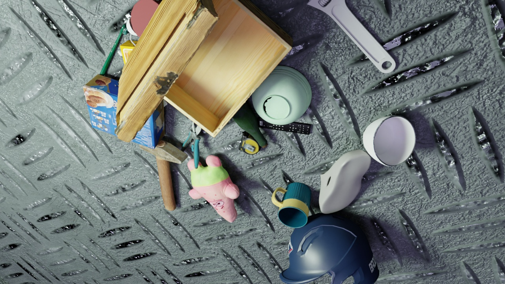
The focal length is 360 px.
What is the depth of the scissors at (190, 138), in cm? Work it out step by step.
Edges: (197, 126), (194, 167)
Actual size across the view: about 12.2 cm
Size in the image = sqrt((197 - 194)^2 + (167 - 126)^2) = 41 px
Depth = focal length * actual size / size in the image = 360 * 12.2 / 41 = 107.1 cm
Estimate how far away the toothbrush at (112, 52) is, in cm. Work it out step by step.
Edges: (125, 24), (102, 74)
Actual size across the view: about 14.6 cm
Size in the image = sqrt((125 - 102)^2 + (74 - 24)^2) = 55 px
Depth = focal length * actual size / size in the image = 360 * 14.6 / 55 = 95.6 cm
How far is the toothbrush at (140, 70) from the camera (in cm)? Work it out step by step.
Edges: (149, 46), (120, 109)
Actual size across the view: about 18.7 cm
Size in the image = sqrt((149 - 120)^2 + (109 - 46)^2) = 69 px
Depth = focal length * actual size / size in the image = 360 * 18.7 / 69 = 97.6 cm
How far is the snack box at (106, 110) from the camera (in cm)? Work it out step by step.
Edges: (84, 95), (164, 124)
Actual size across the view: about 23.9 cm
Size in the image = sqrt((164 - 84)^2 + (124 - 95)^2) = 85 px
Depth = focal length * actual size / size in the image = 360 * 23.9 / 85 = 101.2 cm
